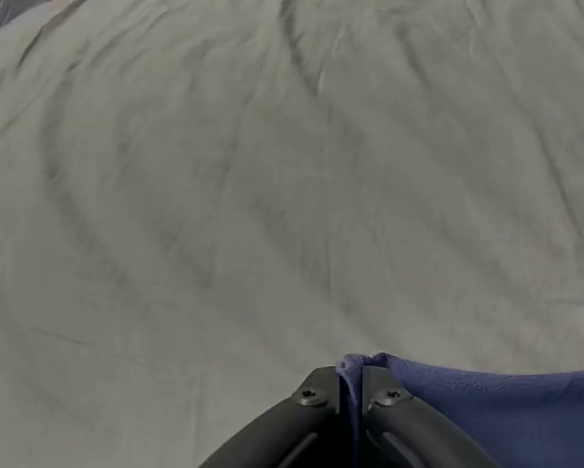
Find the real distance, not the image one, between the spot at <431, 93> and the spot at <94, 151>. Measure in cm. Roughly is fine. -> That's roughly 27 cm.
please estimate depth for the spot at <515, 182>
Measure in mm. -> That's 207 mm.
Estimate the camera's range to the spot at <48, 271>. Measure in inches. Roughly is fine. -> That's 8 in.
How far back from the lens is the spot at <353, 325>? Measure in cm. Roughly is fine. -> Looks like 17 cm.
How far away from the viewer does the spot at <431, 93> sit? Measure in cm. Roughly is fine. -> I'd estimate 27 cm.
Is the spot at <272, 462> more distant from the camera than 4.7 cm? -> Yes
